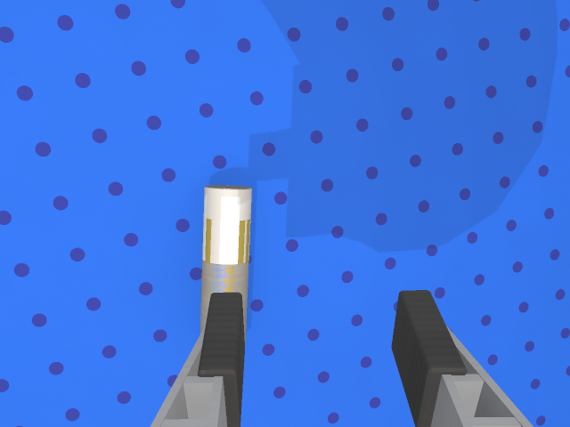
(1) Is the surface at <294, 409> set back farther from the camera than the battery @ <225, 244>?
Solution: Yes
(2) Report the depth value at the surface at <411, 176>. Measure in cm. Digits only.
Solution: 21.7
(3) Who's farther from the camera here, the surface at <394, 60> or the surface at <560, 333>?
Solution: surface at <560, 333>
(4) Find the distance between the surface at <370, 188> and the camera. Measure in cm. Digits only.
Solution: 21.3
(5) Looking at this photo, what's the depth of the surface at <157, 330> (cm)? Digits only.
Solution: 19.7
(6) What depth does the camera see the surface at <150, 352> at (cm)? Digits only.
Solution: 19.8
